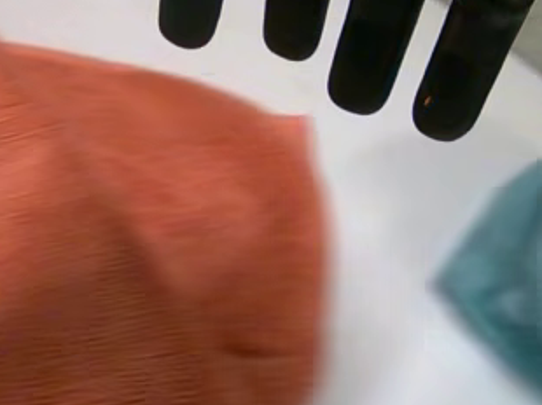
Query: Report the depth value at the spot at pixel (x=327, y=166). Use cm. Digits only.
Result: 43.4
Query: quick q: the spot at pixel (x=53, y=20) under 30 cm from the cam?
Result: no
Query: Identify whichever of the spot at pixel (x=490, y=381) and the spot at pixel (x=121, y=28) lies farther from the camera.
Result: spot at pixel (x=121, y=28)
